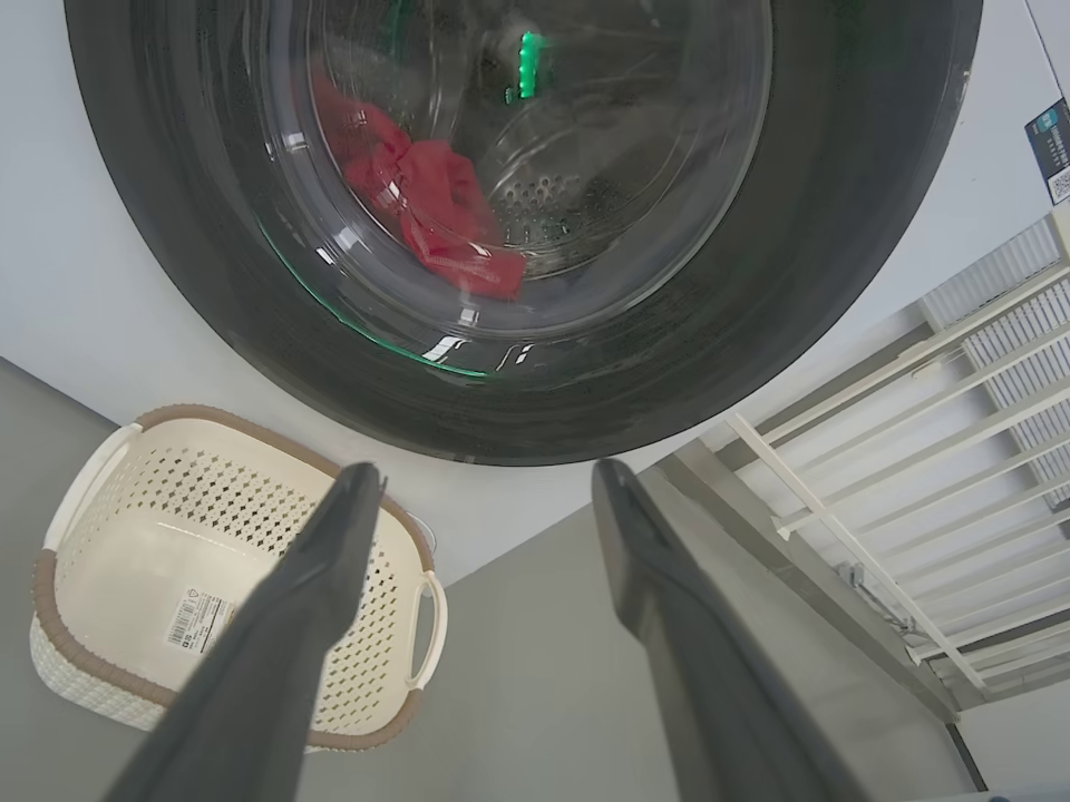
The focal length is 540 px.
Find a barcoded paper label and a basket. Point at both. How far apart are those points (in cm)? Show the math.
Barcoded paper label: at (203, 610), depth ≈ 50.2 cm
Basket: at (194, 494), depth ≈ 51.8 cm
Difference in the image plane ≈ 10.9 cm
Depth difference = 51.8 - 50.2 = 1.6 cm
Total distance = √(difference in the image plane² + depth difference²) = √(10.9² + 1.6²) = 11.0 cm
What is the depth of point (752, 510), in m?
1.734
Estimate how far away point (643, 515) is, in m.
0.084
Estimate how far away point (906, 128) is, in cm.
27.6
